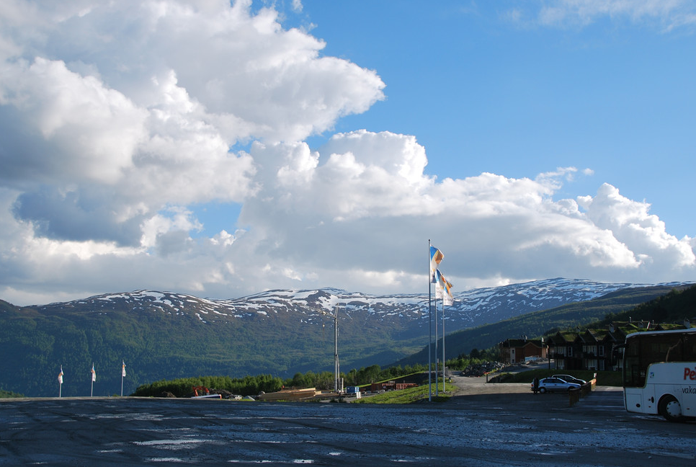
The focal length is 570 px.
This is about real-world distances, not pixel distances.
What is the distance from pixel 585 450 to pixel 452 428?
6966 millimetres

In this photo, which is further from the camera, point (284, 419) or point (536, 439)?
point (284, 419)

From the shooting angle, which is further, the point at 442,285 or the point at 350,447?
the point at 442,285

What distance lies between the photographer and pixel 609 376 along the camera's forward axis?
78.9 metres

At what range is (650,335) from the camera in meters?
28.4

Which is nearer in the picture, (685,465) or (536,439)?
(685,465)

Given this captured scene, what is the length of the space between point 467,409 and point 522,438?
1719 cm

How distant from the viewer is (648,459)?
50.9 feet

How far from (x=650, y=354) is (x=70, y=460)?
25.7 metres

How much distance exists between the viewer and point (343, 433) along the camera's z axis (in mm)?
21018

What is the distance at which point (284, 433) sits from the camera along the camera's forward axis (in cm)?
2087

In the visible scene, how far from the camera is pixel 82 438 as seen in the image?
63.1ft

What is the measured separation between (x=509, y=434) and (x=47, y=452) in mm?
15523

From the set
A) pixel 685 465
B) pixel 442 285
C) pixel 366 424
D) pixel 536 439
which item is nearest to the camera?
pixel 685 465

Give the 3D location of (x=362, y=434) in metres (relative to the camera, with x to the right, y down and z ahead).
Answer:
(0.54, 7.30, 20.87)

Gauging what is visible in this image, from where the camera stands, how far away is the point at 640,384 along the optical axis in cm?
2852

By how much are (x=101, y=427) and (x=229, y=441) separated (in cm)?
736

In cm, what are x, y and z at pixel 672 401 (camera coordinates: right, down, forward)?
(1517, 787, 2695)

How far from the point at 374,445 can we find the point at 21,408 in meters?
28.5

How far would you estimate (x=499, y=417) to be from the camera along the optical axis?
97.6ft

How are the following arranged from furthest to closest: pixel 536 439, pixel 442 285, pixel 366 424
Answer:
pixel 442 285 → pixel 366 424 → pixel 536 439

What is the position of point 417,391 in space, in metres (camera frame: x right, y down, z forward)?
(8.58, 19.55, 70.96)

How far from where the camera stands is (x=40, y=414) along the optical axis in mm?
29614
